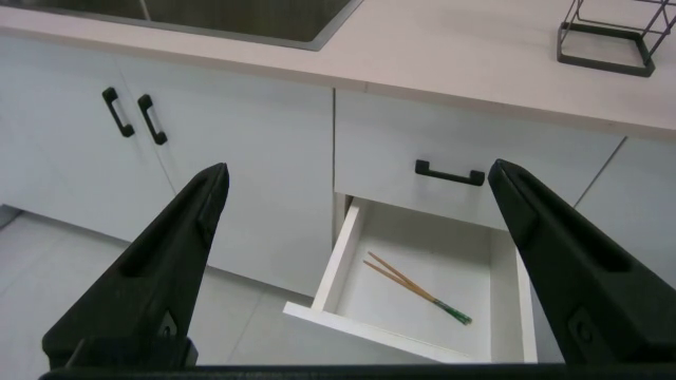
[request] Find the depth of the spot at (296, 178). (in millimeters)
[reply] I'd estimate 642 mm.
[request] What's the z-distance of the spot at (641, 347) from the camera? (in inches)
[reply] 2.6 in from the camera.
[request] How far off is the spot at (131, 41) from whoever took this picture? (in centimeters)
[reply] 54.2 cm.
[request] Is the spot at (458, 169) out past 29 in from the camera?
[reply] No.
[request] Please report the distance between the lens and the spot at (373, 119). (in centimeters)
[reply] Maybe 51.0 cm.
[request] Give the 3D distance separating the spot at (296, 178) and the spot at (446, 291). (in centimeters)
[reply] About 37.3 cm apart.
